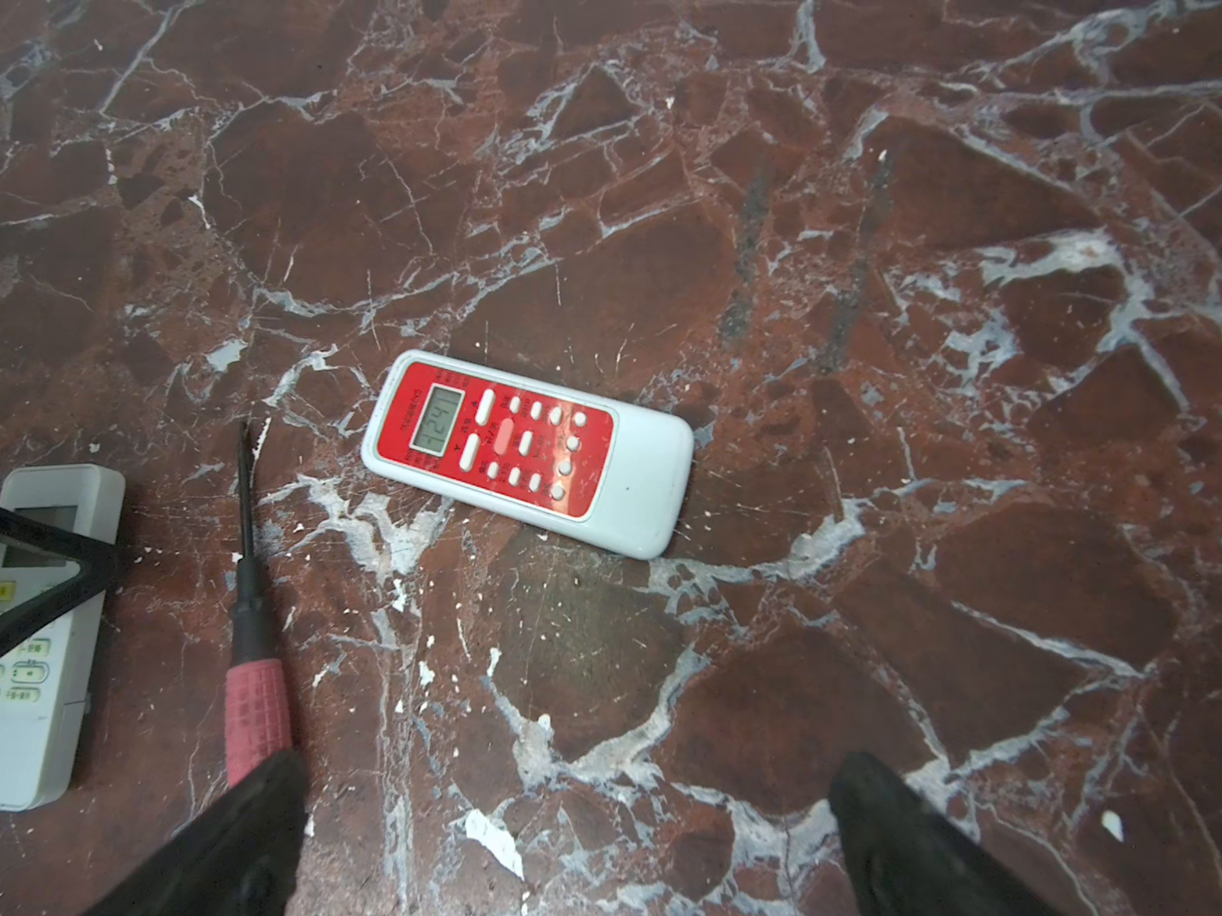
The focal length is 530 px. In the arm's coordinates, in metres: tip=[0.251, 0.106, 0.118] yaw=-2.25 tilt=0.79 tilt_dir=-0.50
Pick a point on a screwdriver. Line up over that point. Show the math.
Screwdriver: at (254, 642)
Going straight down, the gripper lands at: (609, 709)
Gap right in the image ≈ -0.141 m
Gap up in the image ≈ 0.023 m
Image right, in the arm's axes = (cos(yaw), sin(yaw)) = (cos(-2.25), sin(-2.25)) = (-0.628, -0.778)
Image up, in the arm's axes = (-sin(yaw), cos(yaw)) = (0.778, -0.628)
Move = gap right · image right + gap up · image up = -0.141 · (-0.628, -0.778) + 0.023 · (0.778, -0.628) = (0.106, 0.095) m
Goal = tip + move = (0.251, 0.106) + (0.106, 0.095) = (0.357, 0.201) m
Length of the move = √(0.106² + 0.095²) = 0.142 m
Lined up before the move (within 0.02 m)? 0.142 ≥ 0.02, so no
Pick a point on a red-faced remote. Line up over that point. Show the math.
Red-faced remote: at (526, 450)
Going straight down, the gripper lands at: (609, 709)
Gap right in the image ≈ -0.029 m
Gap up in the image ≈ 0.091 m
Image right, in the arm's axes = (cos(yaw), sin(yaw)) = (cos(-2.25), sin(-2.25)) = (-0.628, -0.778)
Image up, in the arm's axes = (-sin(yaw), cos(yaw)) = (0.778, -0.628)
Move = gap right · image right + gap up · image up = -0.029 · (-0.628, -0.778) + 0.091 · (0.778, -0.628) = (0.089, -0.035) m
Goal = tip + move = (0.251, 0.106) + (0.089, -0.035) = (0.340, 0.071) m
Length of the move = √(0.089² + (-0.035)²) = 0.096 m
Lined up before the move (within 0.02 m)? 0.096 ≥ 0.02, so no
